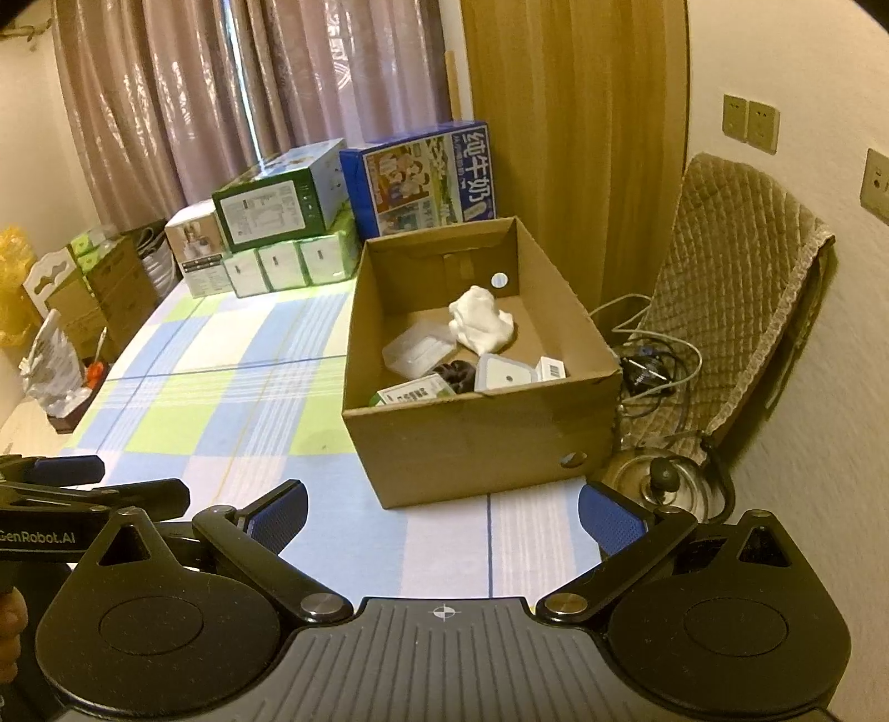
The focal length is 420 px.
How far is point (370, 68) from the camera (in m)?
1.24
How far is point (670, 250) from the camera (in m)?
0.81
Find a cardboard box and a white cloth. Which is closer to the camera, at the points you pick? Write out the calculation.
Cardboard box: at (467, 445), depth ≈ 32.8 cm
White cloth: at (479, 327), depth ≈ 52.2 cm
Compare the depths: 32.8 < 52.2
Closer to the camera: cardboard box
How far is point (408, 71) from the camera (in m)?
1.26
